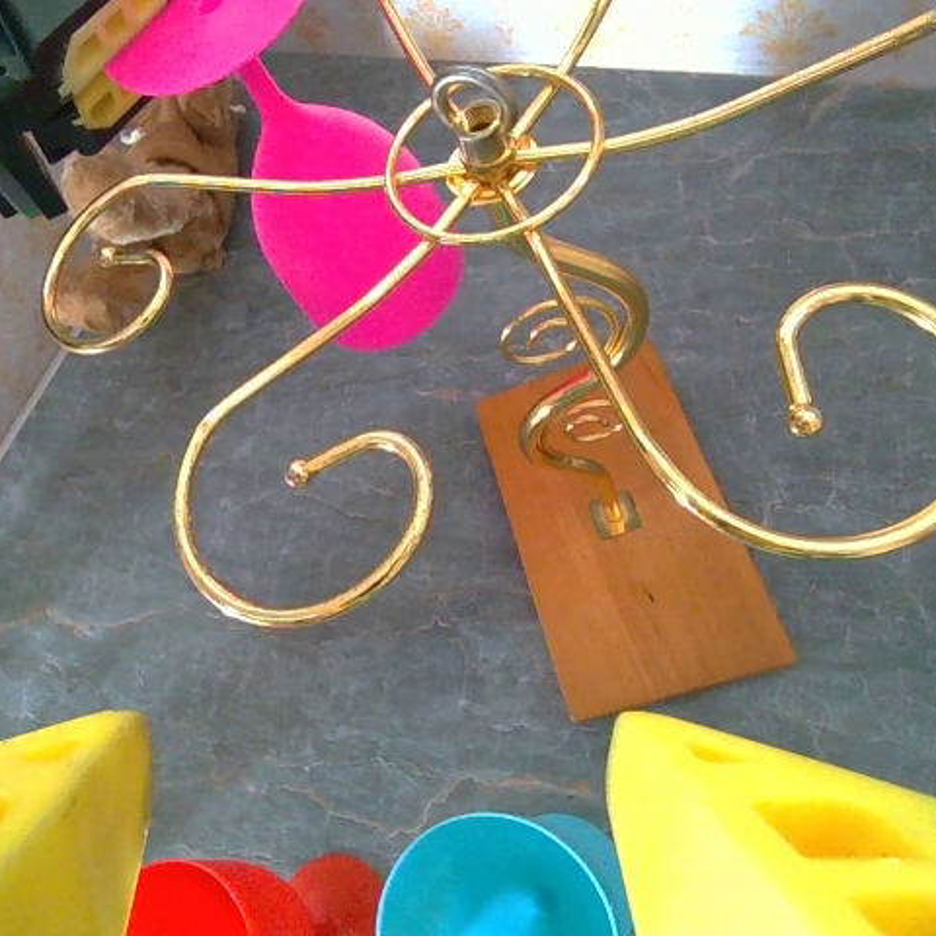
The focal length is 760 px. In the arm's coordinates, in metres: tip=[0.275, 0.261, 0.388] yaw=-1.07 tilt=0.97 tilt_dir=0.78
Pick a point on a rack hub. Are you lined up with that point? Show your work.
Rack hub: at (478, 137)
Spot straight below the gripper: (637, 815)
Gap right in the picture ≈ 0.009 m (measured in the arm's xy plane; from this camera angle, the point appears left of the landing spot)
Gap up in the picture ≈ 0.146 m
Picture right, in the arm's axes = (cos(yaw), sin(yaw)) = (cos(-1.07), sin(-1.07)) = (0.480, -0.877)
Picture up, in the arm's axes = (-sin(yaw), cos(yaw)) = (0.877, 0.480)
Move = gap right × picture right + gap up × picture up = 0.009 × (0.480, -0.877) + 0.146 × (0.877, 0.480) = (0.132, 0.062) m
New position = tip + move = (0.275, 0.261) + (0.132, 0.062) = (0.407, 0.323) m
Length of the move = √(0.132² + 0.062²) = 0.146 m
Lined up (within 0.02 m)? 0.146 ≥ 0.02, so no
